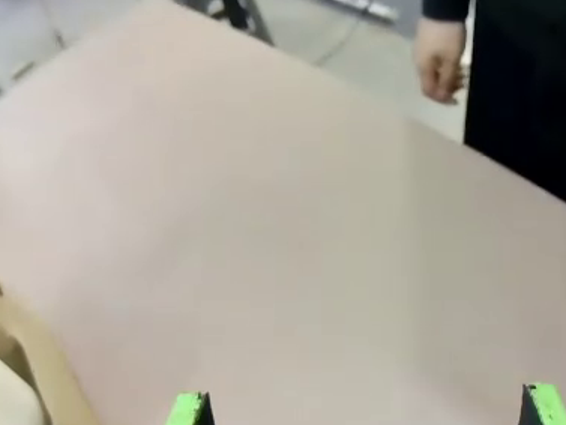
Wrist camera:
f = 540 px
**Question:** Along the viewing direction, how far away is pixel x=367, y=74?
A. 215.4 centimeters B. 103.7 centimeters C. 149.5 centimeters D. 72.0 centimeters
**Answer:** A

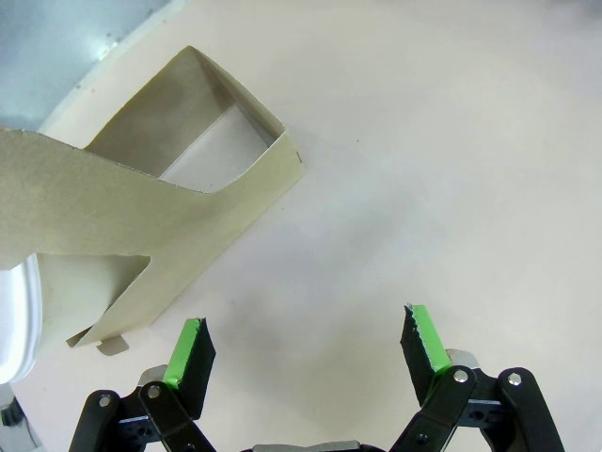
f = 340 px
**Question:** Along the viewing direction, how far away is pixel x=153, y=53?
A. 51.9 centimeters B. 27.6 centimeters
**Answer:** B

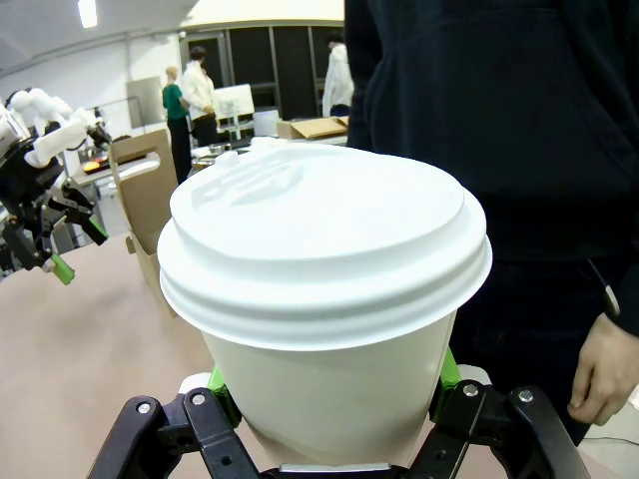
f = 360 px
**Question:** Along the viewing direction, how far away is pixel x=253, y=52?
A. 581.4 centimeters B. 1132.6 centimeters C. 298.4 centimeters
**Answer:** A

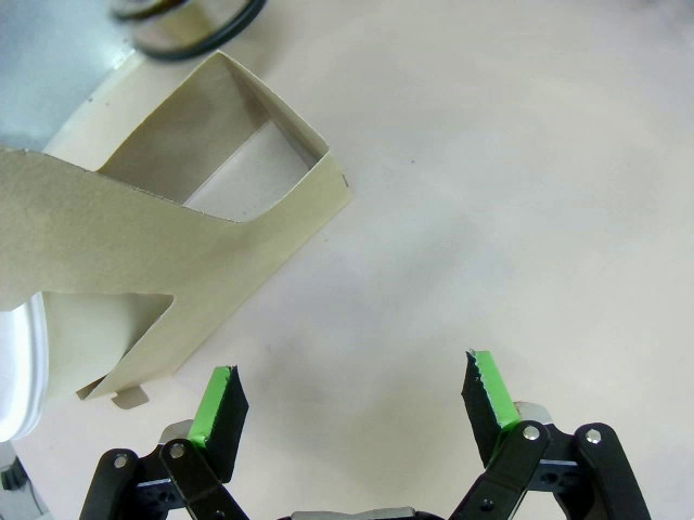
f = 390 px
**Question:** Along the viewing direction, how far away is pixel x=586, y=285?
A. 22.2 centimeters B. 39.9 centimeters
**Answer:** A

